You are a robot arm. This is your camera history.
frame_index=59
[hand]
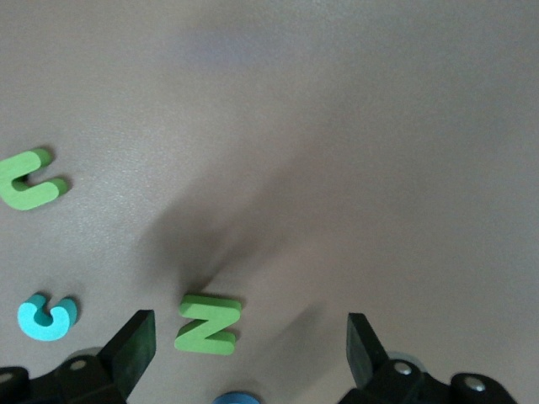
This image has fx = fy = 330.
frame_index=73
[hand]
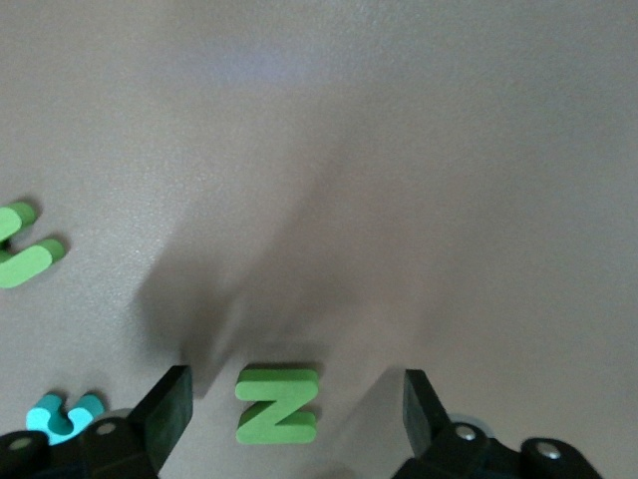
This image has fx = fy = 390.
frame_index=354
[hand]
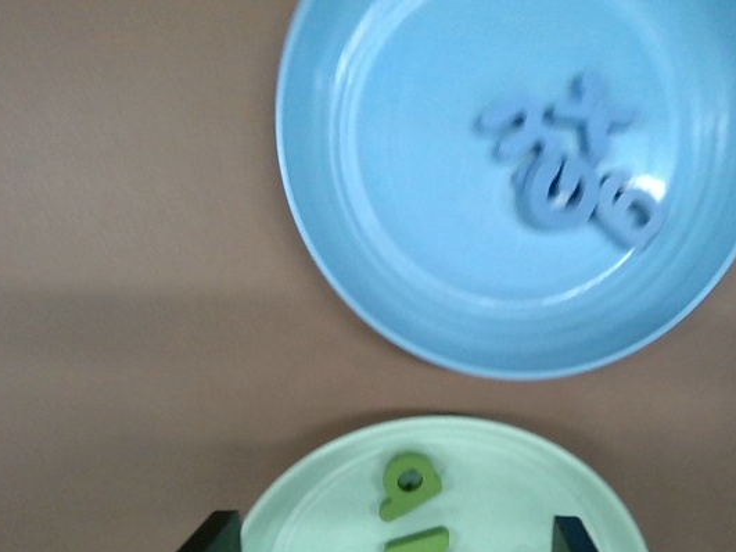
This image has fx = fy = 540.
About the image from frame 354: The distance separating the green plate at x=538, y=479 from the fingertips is 9 centimeters.
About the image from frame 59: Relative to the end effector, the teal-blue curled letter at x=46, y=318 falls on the left.
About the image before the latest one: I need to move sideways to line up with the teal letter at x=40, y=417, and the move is 9 centimeters left.
